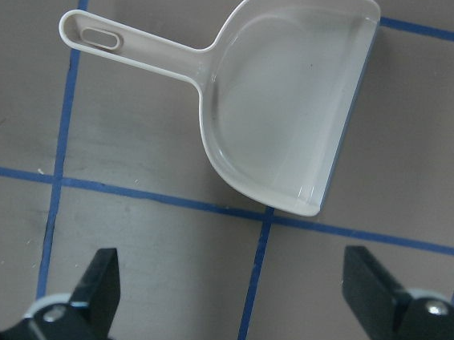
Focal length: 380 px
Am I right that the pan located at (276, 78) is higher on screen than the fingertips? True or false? True.
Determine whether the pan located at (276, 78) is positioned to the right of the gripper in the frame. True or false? true
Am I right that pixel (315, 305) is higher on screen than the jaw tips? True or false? False.
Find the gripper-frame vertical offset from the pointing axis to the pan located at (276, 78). In the eye-in-hand camera, the up/down gap between the gripper's aim and the pan located at (276, 78) is 0.072 m up.
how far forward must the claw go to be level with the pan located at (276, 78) Only counting the approach direction, the pan located at (276, 78) is forward of the fingertip plane by 0.269 m.
